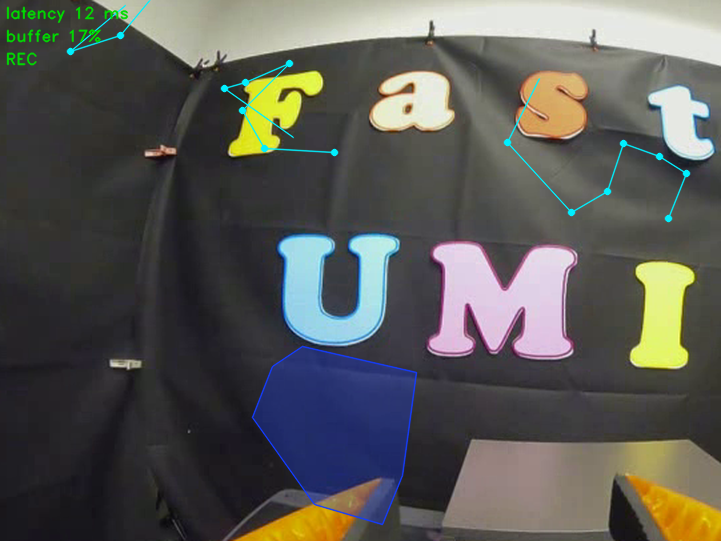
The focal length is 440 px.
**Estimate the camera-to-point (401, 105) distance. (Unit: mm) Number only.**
1198

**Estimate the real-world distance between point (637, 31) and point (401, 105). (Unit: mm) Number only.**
885

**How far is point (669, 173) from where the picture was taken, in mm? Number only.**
935

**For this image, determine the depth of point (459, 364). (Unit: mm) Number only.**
997

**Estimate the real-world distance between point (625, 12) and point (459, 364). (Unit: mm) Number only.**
1501

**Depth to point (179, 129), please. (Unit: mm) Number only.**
1420

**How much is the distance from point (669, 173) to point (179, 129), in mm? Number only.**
1594

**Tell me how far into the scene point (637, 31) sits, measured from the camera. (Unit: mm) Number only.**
1074

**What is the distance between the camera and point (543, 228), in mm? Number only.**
1008

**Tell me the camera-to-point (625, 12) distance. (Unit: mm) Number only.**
1101

